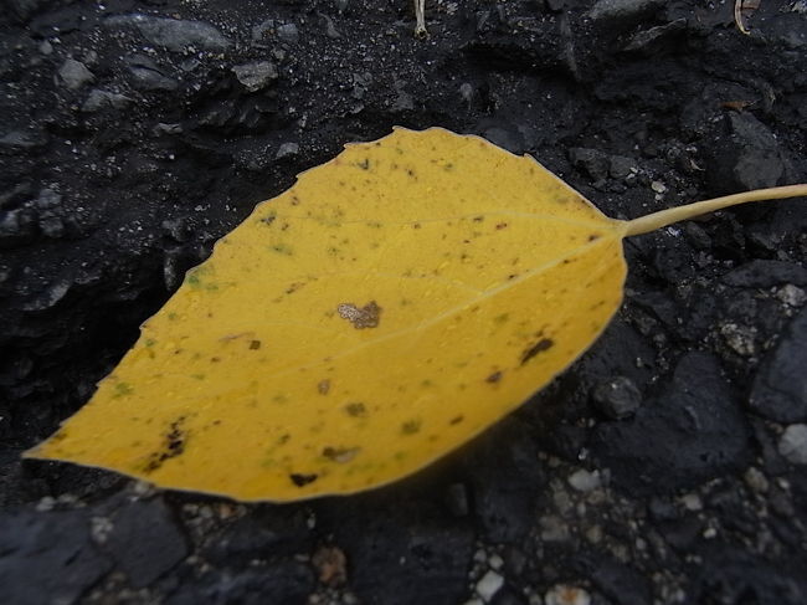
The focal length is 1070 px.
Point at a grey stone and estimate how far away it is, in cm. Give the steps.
Position in the image: (678, 432)
Endpoints: (601, 466), (736, 400)
Span in pixels = √((736 - 601)² + (466 - 400)²) = 150 px
Actual span ≈ 1.5 cm
Distance = focal length × actual span / span in pixels = 1070 × 1.5 / 150 = 10.7 cm
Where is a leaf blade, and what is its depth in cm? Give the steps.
Position in the image: (356, 323)
Endpoints: (34, 452), (600, 214)
Span in pixels = √((600 - 34)² + (452 - 214)²) = 614 px
Actual span ≈ 6.1 cm
Distance = focal length × actual span / span in pixels = 1070 × 6.1 / 614 = 10.6 cm
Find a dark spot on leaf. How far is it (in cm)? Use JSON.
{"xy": [169, 446], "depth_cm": 10.0}
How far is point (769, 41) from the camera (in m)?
0.137
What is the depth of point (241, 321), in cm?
10.9
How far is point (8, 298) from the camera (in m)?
0.122
